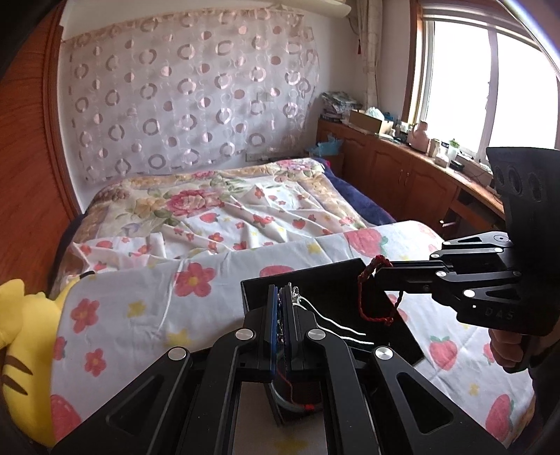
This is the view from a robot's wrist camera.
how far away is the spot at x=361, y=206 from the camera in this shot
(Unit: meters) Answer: 0.993 m or so.
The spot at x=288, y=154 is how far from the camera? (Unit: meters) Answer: The spot at x=288, y=154 sits about 2.023 m away.
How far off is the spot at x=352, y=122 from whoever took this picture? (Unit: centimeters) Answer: 159.6 cm or so.
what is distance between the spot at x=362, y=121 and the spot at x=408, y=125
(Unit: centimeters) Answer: They're about 41.7 cm apart.
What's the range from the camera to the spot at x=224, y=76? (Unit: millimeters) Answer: That's 1372 mm.
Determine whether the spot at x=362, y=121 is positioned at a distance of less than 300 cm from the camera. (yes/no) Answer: yes
